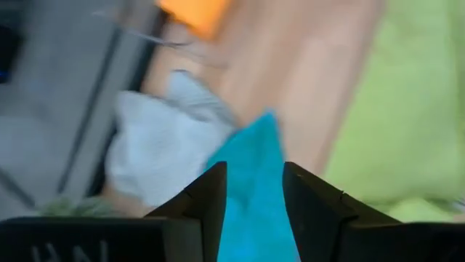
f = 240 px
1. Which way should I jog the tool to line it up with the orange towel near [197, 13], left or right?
left
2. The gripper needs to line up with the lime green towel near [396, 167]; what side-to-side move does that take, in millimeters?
right: 172
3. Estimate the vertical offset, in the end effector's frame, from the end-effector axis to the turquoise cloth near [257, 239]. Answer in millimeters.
down: 175
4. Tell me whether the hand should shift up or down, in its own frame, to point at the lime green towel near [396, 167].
down
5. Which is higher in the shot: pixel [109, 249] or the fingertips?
the fingertips
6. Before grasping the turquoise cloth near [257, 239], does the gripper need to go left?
no
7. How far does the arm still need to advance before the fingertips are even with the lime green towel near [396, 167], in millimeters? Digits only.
138
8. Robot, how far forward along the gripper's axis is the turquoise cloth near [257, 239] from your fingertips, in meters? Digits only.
0.139
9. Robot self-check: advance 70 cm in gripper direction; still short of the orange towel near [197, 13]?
no
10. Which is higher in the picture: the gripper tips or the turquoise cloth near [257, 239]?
the gripper tips
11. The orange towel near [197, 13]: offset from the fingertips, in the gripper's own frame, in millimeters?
left: 63, up: 102, forward: 276
